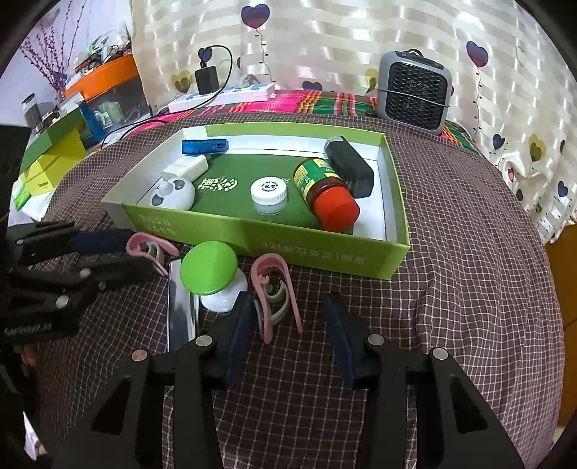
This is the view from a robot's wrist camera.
Estimate the distance between the camera and point (168,251). I need it in millimetres.
=> About 146 millimetres.
Say whether point (333,426) is located less than 40 millimetres from the camera that shot this. True or false?
=> False
Which is further into the scene, point (353,337) or point (119,349)?
=> The more distant is point (119,349).
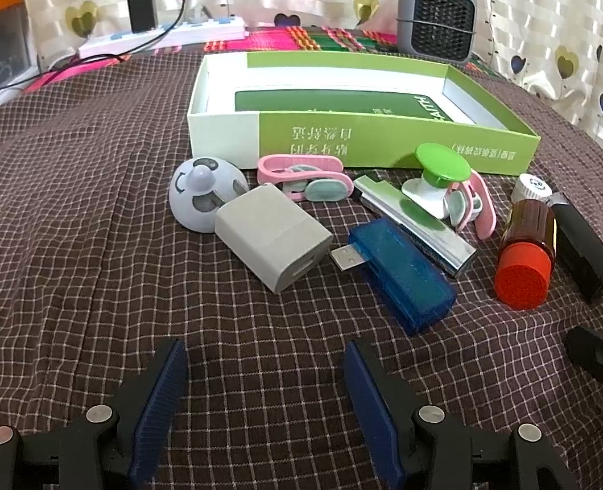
Estimate the distance between the camera and point (508,312). I need it in millimetres.
=> About 138 millimetres.
Say whether point (326,415) is located less than 60 millimetres from the camera that shot this. True or false?
=> False
Which is further into the scene, point (75,360) or point (540,342)?
=> The more distant is point (540,342).
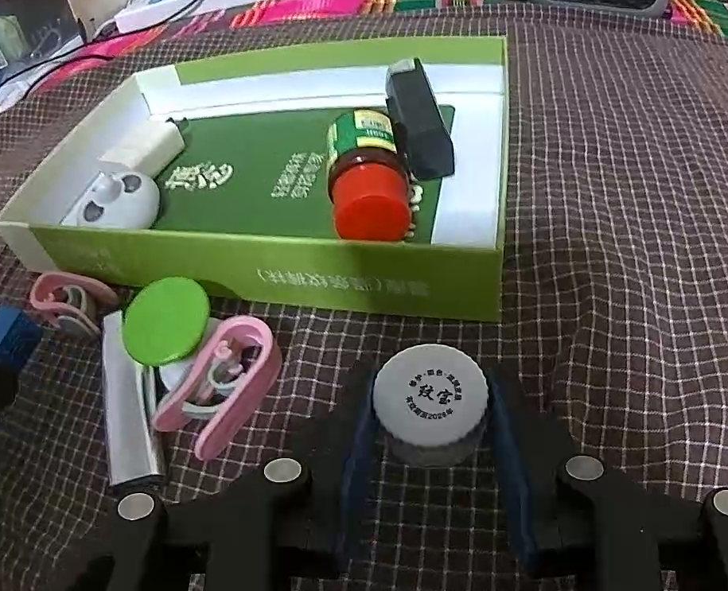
Estimate the distance between the camera and point (705,589). I need it in millimetres.
=> About 51 millimetres.
Say whether point (421,285) is located less than 300 millimetres from the camera that shot this. True or false?
=> True
Which is further into the scene, point (493,257) or point (159,170)?
=> The more distant is point (159,170).
